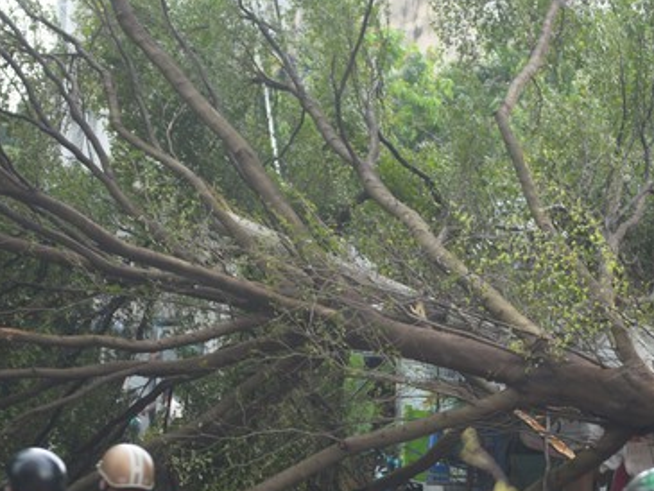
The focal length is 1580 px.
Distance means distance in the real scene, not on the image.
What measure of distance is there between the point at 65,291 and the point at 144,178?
1.14 metres

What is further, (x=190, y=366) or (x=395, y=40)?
(x=395, y=40)

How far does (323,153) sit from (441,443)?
10.6ft

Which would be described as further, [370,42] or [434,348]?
[370,42]

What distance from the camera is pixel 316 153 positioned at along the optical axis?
14.0 meters

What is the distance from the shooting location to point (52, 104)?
14.1 metres

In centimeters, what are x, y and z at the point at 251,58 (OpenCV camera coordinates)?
(-67, -167, 1411)

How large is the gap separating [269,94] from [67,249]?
3448 mm

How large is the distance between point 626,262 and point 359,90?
2.67 meters

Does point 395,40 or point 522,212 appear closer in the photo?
point 522,212

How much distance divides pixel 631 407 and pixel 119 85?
614 cm

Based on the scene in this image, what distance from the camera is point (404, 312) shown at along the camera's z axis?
11.1m

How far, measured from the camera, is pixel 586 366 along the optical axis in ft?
35.0

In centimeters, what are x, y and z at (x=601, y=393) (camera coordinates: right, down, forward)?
(186, 100, 1066)

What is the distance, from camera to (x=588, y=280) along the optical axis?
1042 cm

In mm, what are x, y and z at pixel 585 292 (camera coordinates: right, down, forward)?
(1703, 314, 10399)

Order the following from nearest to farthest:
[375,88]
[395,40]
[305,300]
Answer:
[305,300] < [375,88] < [395,40]

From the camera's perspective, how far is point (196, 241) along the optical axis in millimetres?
11441

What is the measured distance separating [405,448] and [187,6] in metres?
4.64

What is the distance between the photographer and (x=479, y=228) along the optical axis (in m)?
11.9

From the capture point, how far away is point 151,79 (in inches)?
574

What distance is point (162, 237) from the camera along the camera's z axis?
1151 centimetres

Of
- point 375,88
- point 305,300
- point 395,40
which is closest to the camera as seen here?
point 305,300
